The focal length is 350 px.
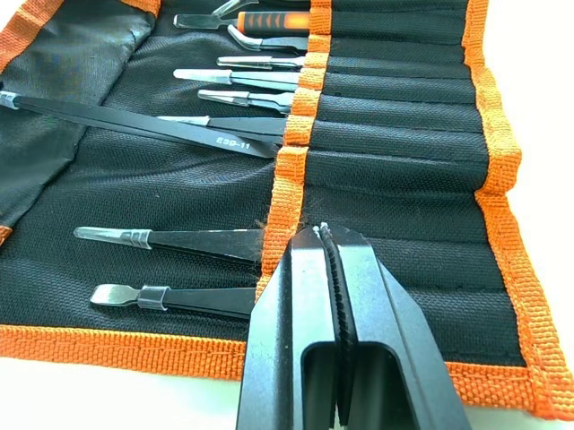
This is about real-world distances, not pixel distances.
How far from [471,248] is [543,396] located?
3.9 centimetres

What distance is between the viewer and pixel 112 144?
0.420ft

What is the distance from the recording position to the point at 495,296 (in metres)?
0.093

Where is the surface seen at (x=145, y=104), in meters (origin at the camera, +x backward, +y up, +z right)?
(-0.142, 0.044, -0.057)

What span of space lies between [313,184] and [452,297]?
0.054 m

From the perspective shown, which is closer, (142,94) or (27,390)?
(27,390)

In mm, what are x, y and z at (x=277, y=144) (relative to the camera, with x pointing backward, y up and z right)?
(-128, 25, -3)

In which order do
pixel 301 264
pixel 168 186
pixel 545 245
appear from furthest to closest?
pixel 168 186 → pixel 545 245 → pixel 301 264

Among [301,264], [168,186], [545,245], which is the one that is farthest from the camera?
[168,186]

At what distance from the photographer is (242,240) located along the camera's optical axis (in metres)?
0.107

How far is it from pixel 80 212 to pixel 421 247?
113 millimetres

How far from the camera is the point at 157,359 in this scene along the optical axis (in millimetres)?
89

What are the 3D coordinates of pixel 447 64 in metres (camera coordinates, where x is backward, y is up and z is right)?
(-0.141, 0.060, 0.065)

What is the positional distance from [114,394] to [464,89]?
15.1 cm

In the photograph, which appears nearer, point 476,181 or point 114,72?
point 476,181

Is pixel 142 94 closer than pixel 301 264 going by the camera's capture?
No

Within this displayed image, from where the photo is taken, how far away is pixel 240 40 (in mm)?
155

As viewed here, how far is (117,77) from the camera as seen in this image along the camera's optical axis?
5.85 inches

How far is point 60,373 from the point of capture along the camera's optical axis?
9.3 cm

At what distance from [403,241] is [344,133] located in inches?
1.59

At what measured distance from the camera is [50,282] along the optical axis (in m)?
0.103

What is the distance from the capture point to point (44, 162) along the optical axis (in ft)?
0.399

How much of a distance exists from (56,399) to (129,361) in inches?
0.84
